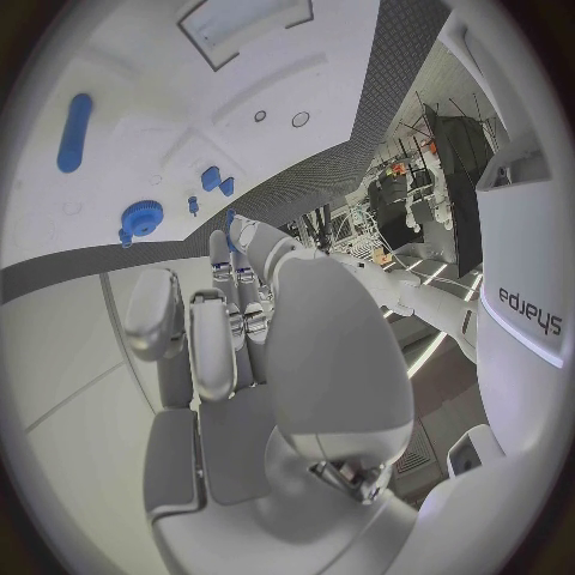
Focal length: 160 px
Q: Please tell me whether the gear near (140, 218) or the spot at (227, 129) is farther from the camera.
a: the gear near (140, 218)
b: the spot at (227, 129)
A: a
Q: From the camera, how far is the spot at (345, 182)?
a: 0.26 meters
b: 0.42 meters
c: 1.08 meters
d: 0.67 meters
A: b
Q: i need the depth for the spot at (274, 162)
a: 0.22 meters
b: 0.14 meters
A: a
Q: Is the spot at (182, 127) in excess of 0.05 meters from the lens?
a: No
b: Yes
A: b
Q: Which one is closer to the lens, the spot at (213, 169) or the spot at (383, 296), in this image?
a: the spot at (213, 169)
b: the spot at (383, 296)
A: a
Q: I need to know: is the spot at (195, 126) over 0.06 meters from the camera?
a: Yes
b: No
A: a
